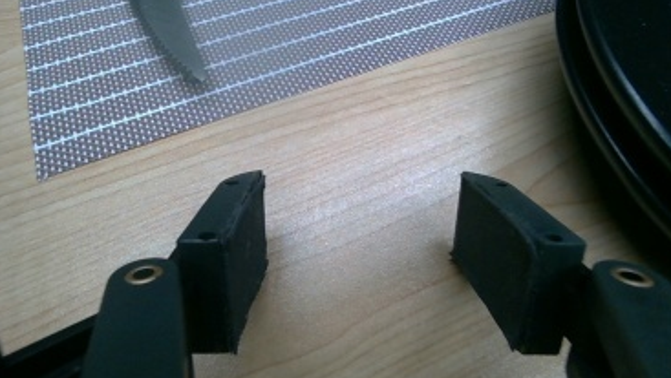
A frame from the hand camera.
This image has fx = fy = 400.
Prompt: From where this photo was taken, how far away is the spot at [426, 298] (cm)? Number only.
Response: 10.3

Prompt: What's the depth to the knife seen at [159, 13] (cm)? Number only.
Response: 14.6

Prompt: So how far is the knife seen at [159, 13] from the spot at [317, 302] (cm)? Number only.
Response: 12.2

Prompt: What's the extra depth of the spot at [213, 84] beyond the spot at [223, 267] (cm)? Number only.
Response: 6.8

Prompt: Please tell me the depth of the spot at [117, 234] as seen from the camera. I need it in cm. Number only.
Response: 10.9

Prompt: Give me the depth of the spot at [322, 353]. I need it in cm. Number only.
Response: 9.6

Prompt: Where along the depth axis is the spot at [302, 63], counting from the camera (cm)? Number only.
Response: 14.3

